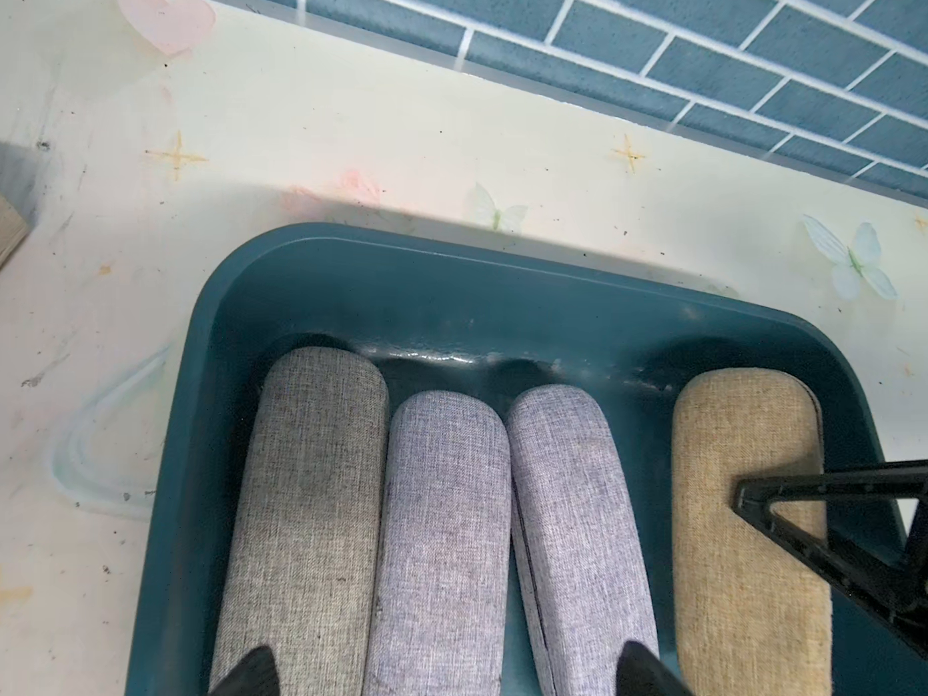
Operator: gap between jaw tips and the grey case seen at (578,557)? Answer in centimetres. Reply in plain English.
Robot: Distance from the claw tips to the grey case seen at (578,557) is estimated at 12.9 cm.
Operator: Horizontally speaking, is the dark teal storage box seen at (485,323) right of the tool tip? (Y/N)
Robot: Y
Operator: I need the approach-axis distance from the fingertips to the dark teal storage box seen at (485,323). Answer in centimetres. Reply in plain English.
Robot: Measured along the approach axis, the fingertips are short of the dark teal storage box seen at (485,323) by 17.1 cm.
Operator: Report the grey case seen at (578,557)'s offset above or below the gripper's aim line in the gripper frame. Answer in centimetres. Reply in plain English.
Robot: The TCP, moving up or down in the tool frame to center on the grey case seen at (578,557), needs to go 7.0 cm down.
